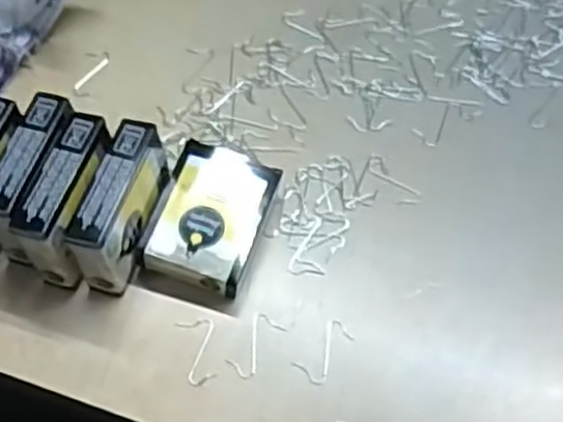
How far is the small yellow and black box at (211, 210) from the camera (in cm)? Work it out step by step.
Edge pixels: (236, 151), (186, 284)
True size ≈ 7.7 cm
Size in pixels = √((236 - 186)² + (284 - 151)²) = 142 px
Focal length ≈ 750 px
Depth = focal length × true size / size in pixels = 750 × 7.7 / 142 = 40.7 cm
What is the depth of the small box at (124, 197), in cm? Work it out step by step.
Edge pixels: (150, 123), (89, 288)
True size ≈ 9.0 cm
Size in pixels = √((150 - 89)² + (288 - 123)²) = 176 px
Depth = focal length × true size / size in pixels = 750 × 9.0 / 176 = 38.4 cm
